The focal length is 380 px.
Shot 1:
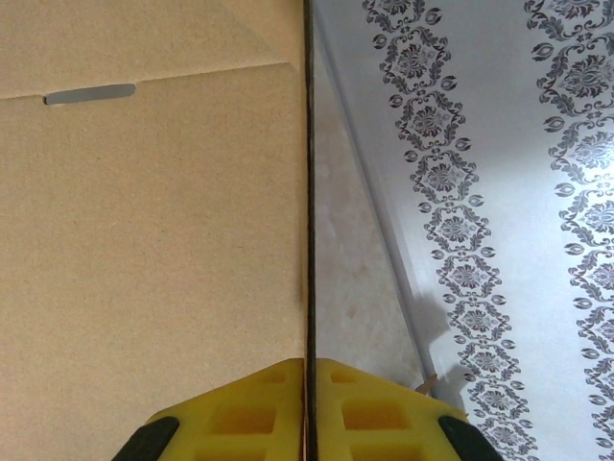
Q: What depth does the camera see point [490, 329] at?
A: 438 mm.
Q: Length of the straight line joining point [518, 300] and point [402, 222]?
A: Roughly 149 mm.
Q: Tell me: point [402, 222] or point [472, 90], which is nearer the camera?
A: It looks like point [472, 90] is nearer.
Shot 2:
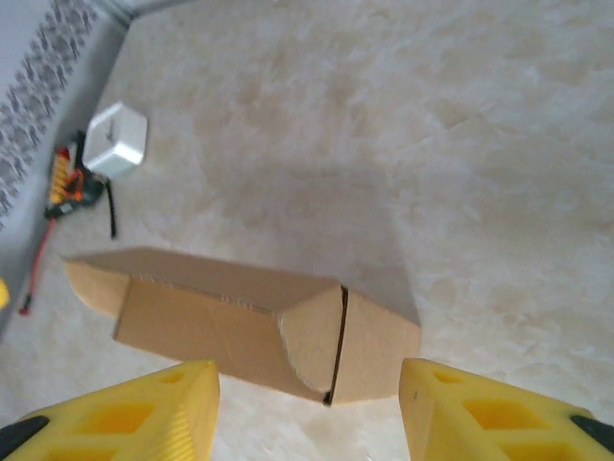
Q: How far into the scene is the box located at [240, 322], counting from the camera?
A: It's roughly 188 mm from the lens.
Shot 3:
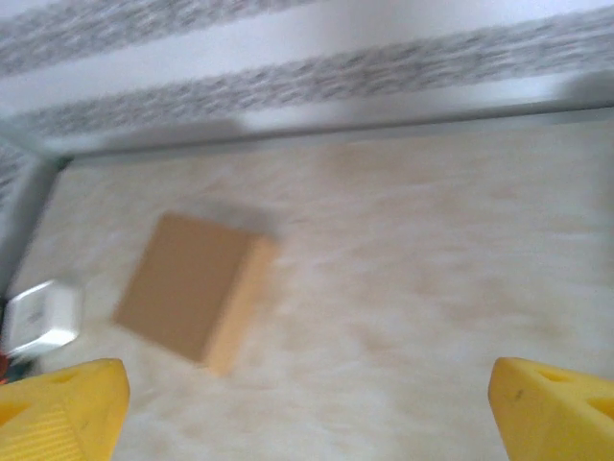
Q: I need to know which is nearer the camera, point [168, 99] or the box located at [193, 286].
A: The box located at [193, 286] sits closer.
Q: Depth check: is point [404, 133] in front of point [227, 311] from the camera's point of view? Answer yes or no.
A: no
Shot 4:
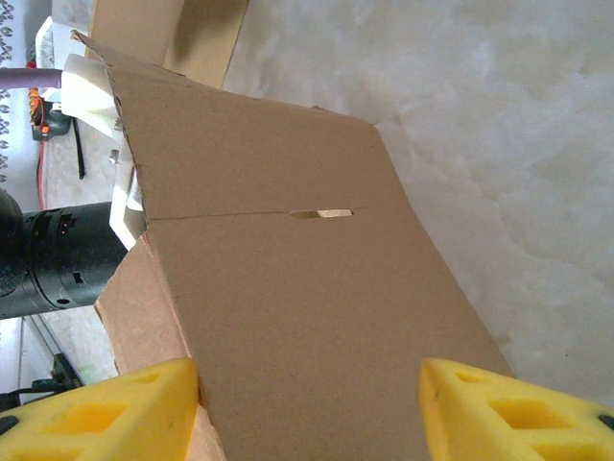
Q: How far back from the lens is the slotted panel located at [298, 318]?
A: Roughly 122 mm from the viewpoint.
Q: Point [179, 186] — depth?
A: It's roughly 123 mm from the lens.
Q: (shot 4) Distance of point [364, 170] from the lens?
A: 198 mm from the camera.
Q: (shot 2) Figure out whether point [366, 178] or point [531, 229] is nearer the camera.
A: It's point [531, 229].
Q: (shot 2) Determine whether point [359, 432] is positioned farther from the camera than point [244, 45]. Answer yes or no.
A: no
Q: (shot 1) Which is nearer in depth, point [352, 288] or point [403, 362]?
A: Looks like point [352, 288].
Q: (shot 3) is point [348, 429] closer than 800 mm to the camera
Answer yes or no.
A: yes
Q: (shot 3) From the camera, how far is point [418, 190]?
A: Close to 429 mm.
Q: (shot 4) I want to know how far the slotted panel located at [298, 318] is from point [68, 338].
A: ~617 mm
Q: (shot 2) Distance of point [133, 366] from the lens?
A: Roughly 423 mm.
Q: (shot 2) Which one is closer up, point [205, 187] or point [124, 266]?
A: I'd say point [124, 266].
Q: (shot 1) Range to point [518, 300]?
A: About 403 mm.
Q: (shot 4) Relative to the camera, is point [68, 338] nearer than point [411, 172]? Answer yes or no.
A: no
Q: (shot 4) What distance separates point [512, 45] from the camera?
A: I'd estimate 176 mm.
